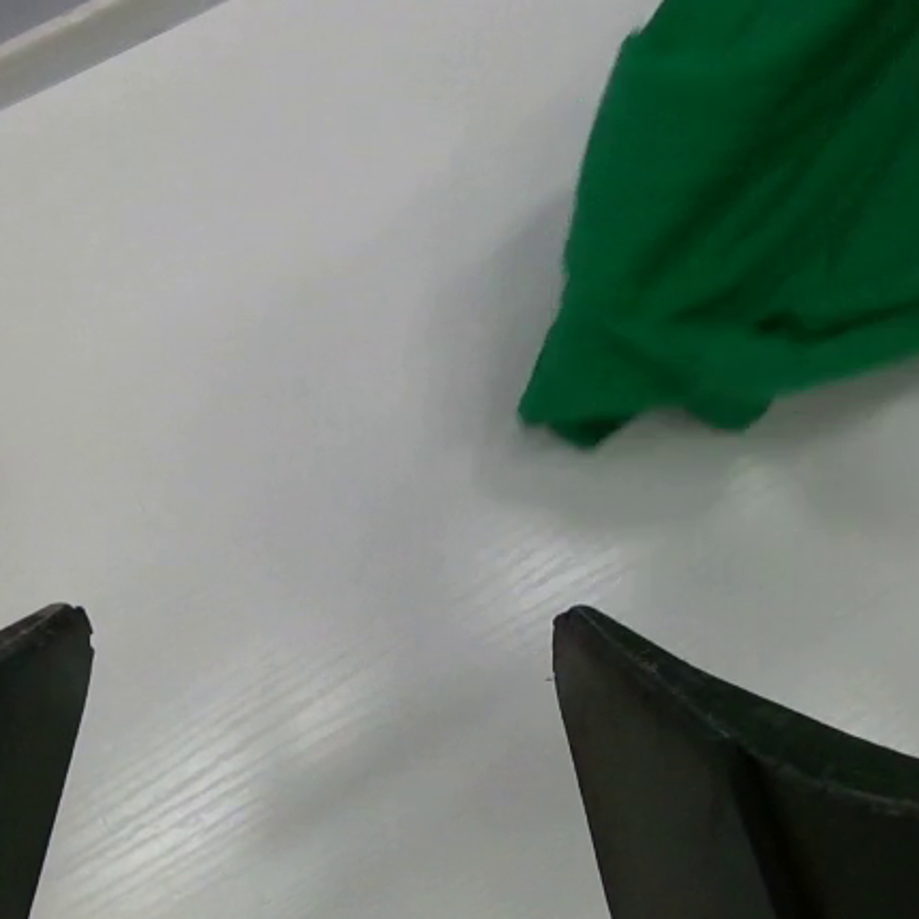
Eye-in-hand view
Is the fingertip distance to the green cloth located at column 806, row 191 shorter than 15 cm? No
